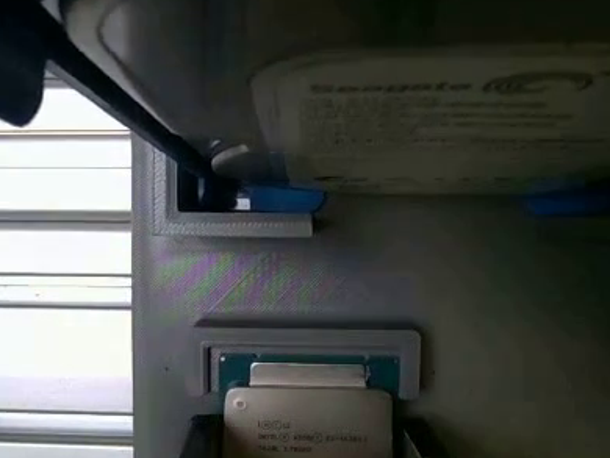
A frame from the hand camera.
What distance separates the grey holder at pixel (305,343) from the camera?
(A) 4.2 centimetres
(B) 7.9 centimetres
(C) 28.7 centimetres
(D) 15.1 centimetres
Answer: (D)
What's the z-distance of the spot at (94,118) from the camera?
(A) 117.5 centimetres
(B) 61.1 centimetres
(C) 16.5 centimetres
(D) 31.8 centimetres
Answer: (C)
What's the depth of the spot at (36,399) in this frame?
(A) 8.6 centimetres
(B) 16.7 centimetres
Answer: (B)
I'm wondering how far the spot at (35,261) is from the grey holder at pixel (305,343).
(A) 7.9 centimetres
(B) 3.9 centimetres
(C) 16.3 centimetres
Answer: (A)
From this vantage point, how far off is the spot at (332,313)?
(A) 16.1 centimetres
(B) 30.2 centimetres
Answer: (A)
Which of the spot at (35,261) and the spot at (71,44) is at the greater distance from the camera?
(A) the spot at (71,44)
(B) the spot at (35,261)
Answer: (B)
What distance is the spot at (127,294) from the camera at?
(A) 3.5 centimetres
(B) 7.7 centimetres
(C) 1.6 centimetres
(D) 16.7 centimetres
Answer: (D)
